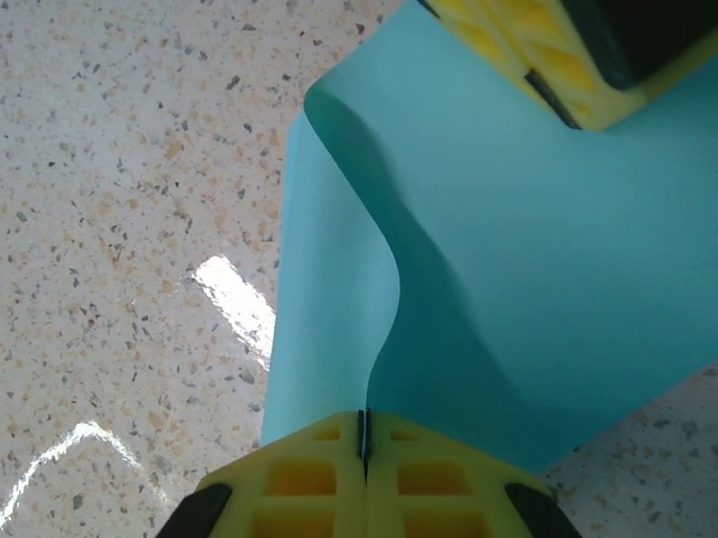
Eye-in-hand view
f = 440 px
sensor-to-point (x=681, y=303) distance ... 81 millimetres
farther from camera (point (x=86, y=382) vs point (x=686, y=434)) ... point (x=86, y=382)
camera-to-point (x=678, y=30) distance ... 47 millimetres
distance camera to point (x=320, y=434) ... 80 millimetres
